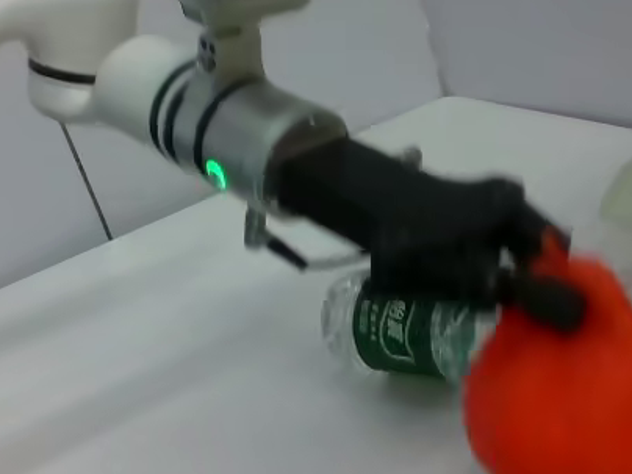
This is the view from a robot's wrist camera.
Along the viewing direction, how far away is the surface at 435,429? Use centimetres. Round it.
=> 51 centimetres
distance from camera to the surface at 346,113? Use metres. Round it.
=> 1.04 metres
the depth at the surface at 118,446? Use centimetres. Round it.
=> 59 centimetres
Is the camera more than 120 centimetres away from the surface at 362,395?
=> no
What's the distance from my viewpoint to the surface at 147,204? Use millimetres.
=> 982 millimetres
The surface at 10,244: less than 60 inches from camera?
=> yes
